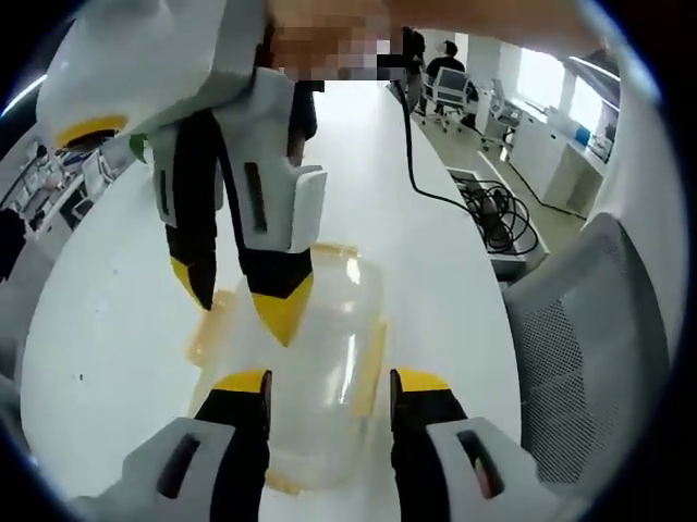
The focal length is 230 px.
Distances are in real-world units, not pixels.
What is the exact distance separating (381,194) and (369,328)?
22.2cm

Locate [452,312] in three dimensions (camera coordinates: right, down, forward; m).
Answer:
(0.116, 0.053, 0.225)

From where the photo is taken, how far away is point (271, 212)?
78 mm

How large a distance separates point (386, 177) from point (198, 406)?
1.401 feet

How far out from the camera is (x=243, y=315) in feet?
0.761

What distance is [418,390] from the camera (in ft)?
0.273

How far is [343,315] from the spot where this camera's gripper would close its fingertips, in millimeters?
105

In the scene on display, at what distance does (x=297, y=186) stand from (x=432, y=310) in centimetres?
20.3

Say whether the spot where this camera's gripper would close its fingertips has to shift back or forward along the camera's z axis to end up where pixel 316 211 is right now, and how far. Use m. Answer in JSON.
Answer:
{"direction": "back", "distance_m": 0.036}

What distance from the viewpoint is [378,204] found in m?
0.336

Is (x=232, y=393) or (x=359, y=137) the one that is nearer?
(x=232, y=393)

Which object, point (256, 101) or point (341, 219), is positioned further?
point (341, 219)

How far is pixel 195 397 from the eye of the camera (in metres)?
0.172

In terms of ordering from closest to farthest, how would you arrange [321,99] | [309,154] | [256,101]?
[256,101], [309,154], [321,99]

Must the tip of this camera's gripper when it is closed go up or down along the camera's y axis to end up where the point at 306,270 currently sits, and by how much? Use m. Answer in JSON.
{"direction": "up", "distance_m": 0.047}

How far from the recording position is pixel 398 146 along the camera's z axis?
466 millimetres

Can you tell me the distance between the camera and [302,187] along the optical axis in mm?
74

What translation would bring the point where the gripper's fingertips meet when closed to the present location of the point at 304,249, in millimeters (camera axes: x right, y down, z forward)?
(-13, -56, -34)

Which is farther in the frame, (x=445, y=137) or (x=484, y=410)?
(x=445, y=137)

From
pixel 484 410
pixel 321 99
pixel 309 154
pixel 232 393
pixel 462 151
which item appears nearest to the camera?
pixel 232 393

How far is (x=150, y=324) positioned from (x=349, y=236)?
30.1 centimetres

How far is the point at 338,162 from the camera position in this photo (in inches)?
16.58

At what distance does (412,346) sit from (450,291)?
3.15 inches

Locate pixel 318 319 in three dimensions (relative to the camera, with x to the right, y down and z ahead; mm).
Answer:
(-25, 56, 228)

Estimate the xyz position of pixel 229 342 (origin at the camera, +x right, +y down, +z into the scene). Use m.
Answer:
(-0.120, 0.082, 0.212)

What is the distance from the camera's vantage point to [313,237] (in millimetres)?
92

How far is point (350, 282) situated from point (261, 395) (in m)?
0.183
